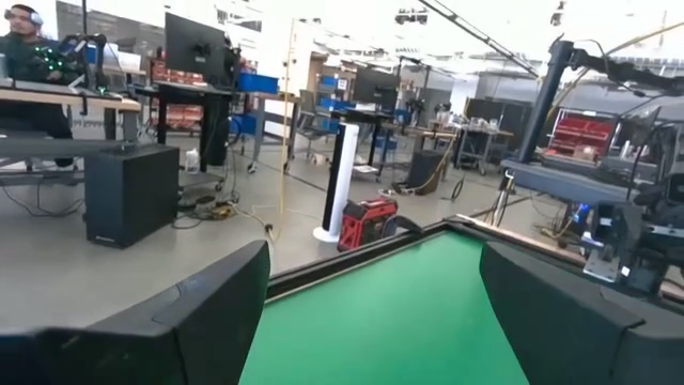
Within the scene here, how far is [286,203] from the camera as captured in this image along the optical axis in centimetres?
332.0

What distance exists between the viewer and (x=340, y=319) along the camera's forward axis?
16.65 inches

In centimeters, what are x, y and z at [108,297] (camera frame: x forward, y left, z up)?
(164.0, 113.3, -48.8)

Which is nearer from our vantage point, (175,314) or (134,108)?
(175,314)

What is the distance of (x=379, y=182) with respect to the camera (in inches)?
174.41

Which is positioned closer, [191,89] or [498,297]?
[498,297]

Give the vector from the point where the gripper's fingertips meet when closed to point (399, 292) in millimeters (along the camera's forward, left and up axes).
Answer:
(398, -69, -122)

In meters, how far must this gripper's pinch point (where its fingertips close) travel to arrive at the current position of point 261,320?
0.331

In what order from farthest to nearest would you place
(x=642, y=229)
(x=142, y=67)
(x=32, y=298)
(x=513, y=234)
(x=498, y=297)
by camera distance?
(x=142, y=67) > (x=32, y=298) > (x=513, y=234) > (x=642, y=229) > (x=498, y=297)

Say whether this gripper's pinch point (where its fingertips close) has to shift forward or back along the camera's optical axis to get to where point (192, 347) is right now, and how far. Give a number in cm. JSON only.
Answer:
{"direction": "back", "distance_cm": 4.8}

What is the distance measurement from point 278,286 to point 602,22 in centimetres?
589.2

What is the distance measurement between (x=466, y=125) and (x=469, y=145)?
1.315ft

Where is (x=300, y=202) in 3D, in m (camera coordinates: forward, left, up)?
(3.415, 0.435, -0.066)

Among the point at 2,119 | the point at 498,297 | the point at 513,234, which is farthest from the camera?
the point at 2,119

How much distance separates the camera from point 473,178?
5.459 metres

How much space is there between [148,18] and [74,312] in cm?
390.2

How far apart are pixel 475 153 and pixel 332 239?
3695mm

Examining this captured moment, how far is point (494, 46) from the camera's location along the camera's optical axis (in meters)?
5.150

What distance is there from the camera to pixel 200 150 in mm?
3378

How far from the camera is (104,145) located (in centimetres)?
218.9

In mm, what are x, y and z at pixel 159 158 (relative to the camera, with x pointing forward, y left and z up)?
(2302, 1240, 248)

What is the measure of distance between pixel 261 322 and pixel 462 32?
586.6cm

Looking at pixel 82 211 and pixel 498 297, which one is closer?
pixel 498 297

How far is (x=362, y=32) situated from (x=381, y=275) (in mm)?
5612

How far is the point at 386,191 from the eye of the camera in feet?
13.373

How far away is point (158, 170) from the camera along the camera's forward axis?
7.599ft

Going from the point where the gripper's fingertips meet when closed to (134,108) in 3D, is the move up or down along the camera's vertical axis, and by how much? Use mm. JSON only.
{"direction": "up", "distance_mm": 494}
